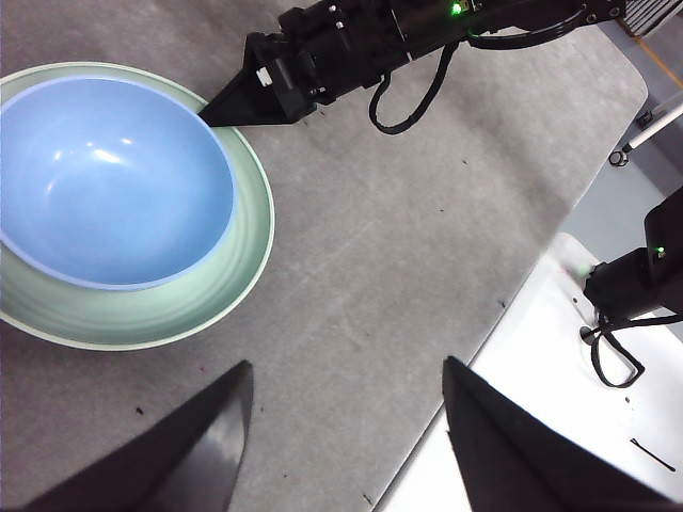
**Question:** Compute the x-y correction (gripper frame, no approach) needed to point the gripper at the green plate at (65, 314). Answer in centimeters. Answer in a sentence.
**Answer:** It's 15.9 cm to the left and 5.4 cm down in the gripper's frame.

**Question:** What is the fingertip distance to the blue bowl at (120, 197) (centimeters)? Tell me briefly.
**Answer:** Something like 25.8 cm.

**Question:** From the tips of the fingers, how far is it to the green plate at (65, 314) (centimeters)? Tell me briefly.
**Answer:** Close to 21.7 cm.

